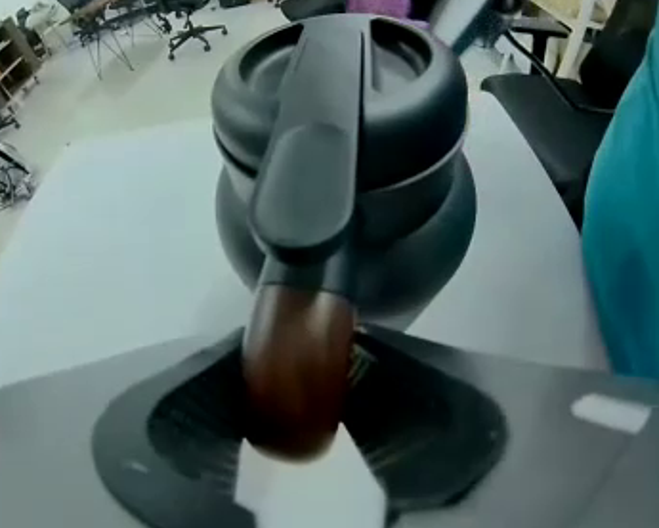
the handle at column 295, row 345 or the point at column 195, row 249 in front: the handle at column 295, row 345
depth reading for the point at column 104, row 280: 0.3m
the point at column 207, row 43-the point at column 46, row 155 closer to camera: the point at column 46, row 155
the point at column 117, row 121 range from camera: 1.6m
